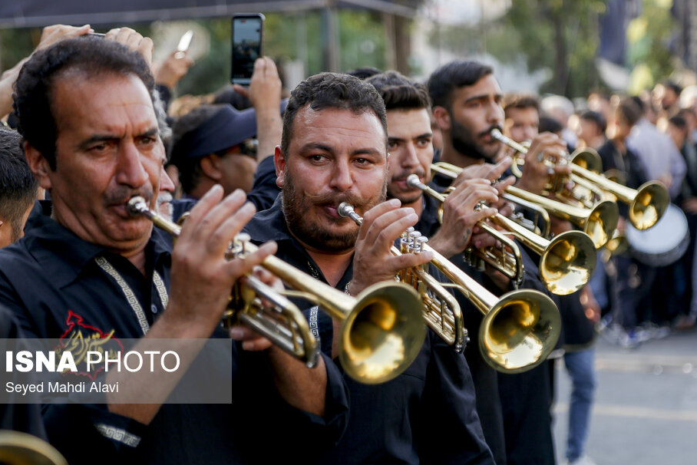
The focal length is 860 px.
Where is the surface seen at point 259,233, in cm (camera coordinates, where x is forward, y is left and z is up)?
(238, 24, 0)

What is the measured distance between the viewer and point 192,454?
1770 mm

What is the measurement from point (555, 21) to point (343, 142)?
62.6ft

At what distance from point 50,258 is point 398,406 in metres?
0.96

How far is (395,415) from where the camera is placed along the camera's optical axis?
7.39 ft

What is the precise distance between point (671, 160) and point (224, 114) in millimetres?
6390

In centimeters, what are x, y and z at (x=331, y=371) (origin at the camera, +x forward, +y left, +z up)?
(194, 4, -31)

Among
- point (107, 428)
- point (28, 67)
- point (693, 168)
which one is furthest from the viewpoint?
point (693, 168)

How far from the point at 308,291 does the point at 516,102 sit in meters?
4.20

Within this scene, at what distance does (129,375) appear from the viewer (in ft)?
5.36

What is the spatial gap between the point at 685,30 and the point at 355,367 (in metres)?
16.5

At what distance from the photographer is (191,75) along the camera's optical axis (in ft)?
69.3

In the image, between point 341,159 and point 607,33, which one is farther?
point 607,33

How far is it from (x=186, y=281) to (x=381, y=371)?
484 millimetres

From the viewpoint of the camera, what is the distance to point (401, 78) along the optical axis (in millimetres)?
3315

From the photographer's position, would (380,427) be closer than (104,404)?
No

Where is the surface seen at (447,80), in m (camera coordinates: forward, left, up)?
(4.17, -0.48, 0.74)

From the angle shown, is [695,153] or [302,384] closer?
[302,384]

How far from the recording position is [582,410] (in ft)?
16.8

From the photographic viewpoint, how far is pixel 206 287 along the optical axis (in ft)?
5.21

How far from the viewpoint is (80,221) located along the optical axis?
1882 millimetres

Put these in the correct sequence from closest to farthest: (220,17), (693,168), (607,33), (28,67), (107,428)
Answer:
(107,428)
(28,67)
(220,17)
(693,168)
(607,33)

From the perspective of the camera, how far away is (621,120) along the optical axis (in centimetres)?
832
